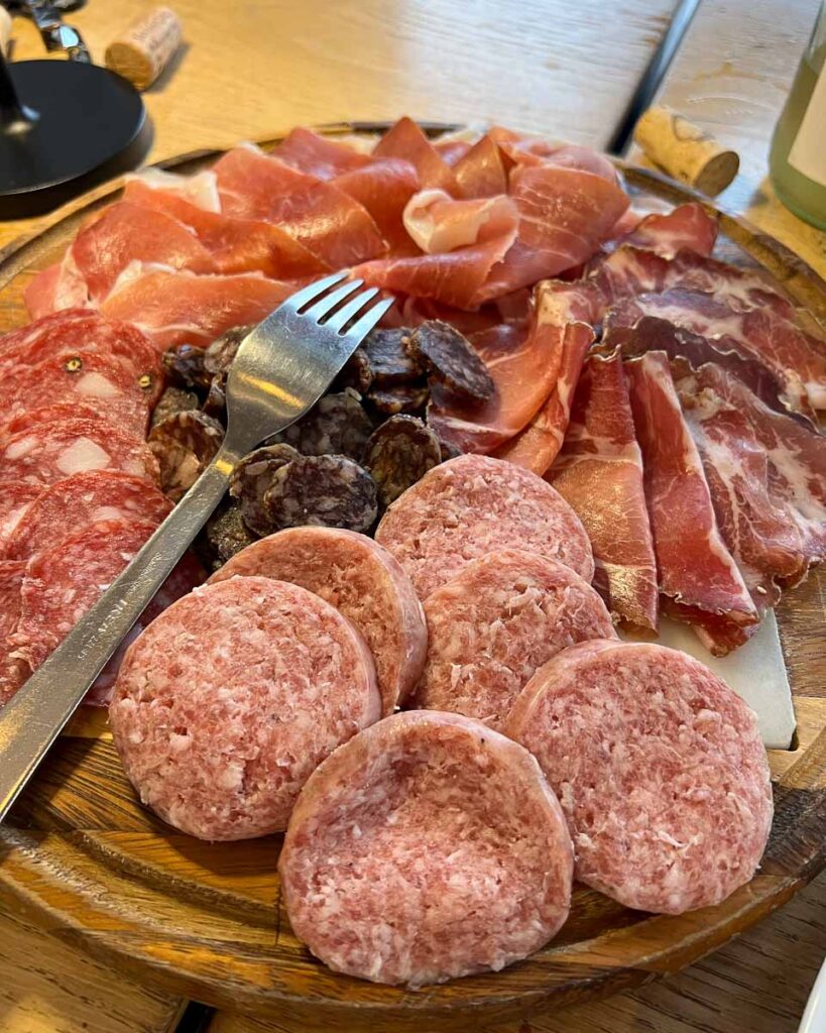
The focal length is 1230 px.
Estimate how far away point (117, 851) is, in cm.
28.4
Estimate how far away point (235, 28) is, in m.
0.561
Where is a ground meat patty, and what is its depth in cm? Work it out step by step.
Pixel: (426, 852)
Edges: (283, 880), (565, 827)
Span in pixels = sqrt((565 - 283)**2 + (880 - 827)**2) = 287 px
Actual span ~ 6.0 cm
Distance from the camera = focal length * actual span / span in pixels = 1230 * 6.0 / 287 = 25.7 cm
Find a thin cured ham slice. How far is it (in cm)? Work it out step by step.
Pixel: (686, 517)
Edges: (640, 359), (723, 655)
Span in pixels = sqrt((723 - 640)**2 + (655 - 359)**2) = 307 px
Actual span ~ 8.3 cm
Distance from the camera = focal length * actual span / span in pixels = 1230 * 8.3 / 307 = 33.3 cm
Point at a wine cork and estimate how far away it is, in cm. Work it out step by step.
Pixel: (686, 151)
Edges: (639, 119), (730, 181)
Span in pixels = sqrt((730 - 639)**2 + (181 - 119)**2) = 110 px
Actual span ~ 4.1 cm
Distance from the camera = focal length * actual span / span in pixels = 1230 * 4.1 / 110 = 45.8 cm
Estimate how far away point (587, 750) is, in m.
0.266
